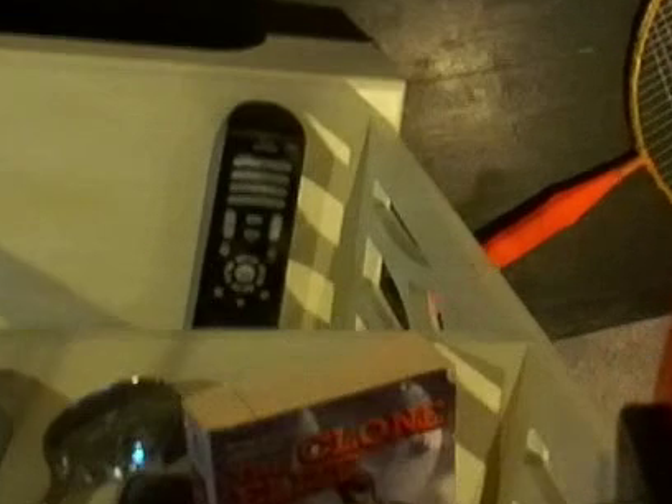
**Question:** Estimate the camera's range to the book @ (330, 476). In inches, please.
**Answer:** 19.4 in

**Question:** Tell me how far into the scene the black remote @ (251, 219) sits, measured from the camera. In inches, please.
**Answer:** 31.5 in

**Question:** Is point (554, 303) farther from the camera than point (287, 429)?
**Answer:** yes

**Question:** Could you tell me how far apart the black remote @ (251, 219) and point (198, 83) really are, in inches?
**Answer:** 3.7 in

